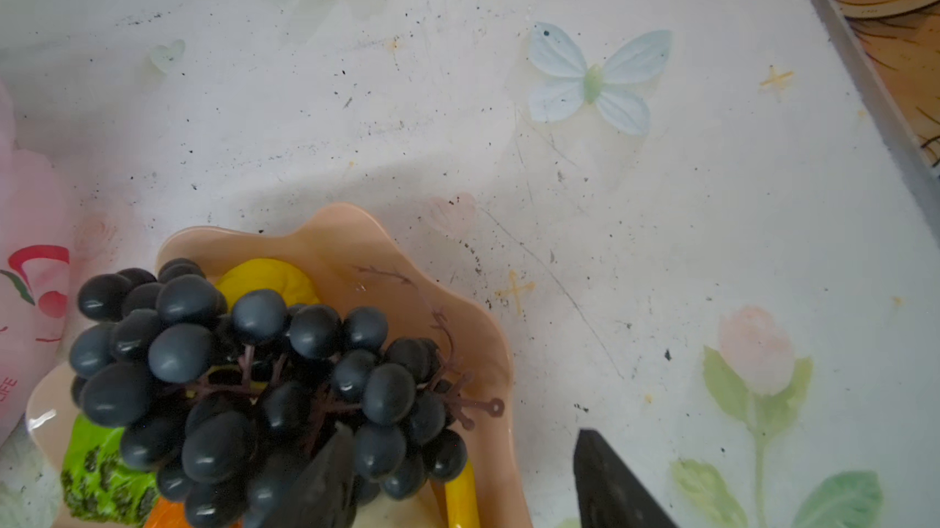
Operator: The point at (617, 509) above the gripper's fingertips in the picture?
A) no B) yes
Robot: A
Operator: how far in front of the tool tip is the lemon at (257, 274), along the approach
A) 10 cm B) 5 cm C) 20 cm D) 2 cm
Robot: A
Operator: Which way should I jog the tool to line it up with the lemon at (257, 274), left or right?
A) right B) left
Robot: B
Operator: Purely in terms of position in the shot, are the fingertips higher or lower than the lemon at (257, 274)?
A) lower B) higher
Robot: A
